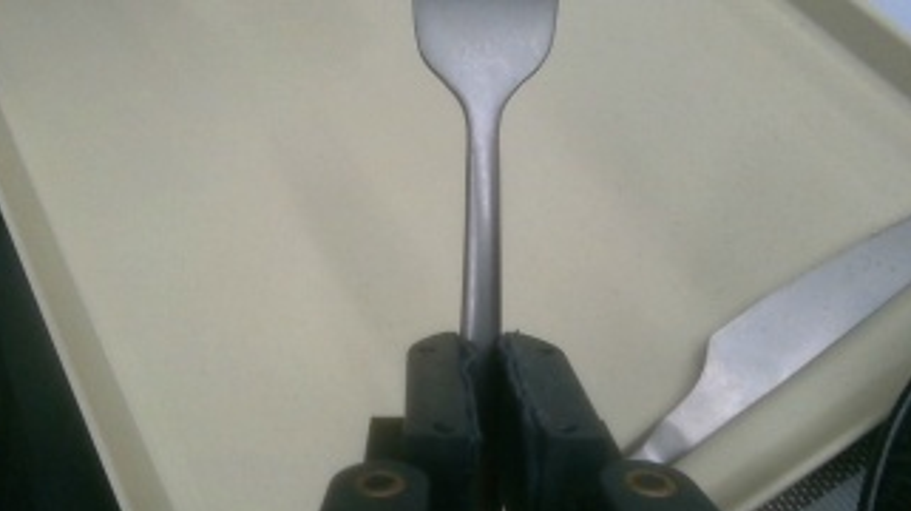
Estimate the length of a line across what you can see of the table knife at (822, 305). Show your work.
Real size ~ 1.9 cm
Edges: (801, 276), (843, 333)
Size in pixels = sqrt((843 - 801)**2 + (333 - 276)**2) = 71 px
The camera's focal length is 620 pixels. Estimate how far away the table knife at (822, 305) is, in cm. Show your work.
Depth = focal length * real size / size in pixels = 620 * 1.9 / 71 = 16.6 cm
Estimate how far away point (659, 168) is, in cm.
19.7
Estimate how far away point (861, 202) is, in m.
0.18
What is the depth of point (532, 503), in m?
0.07
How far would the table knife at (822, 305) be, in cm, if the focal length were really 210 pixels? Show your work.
Depth = focal length * real size / size in pixels = 210 * 1.9 / 71 = 5.6 cm
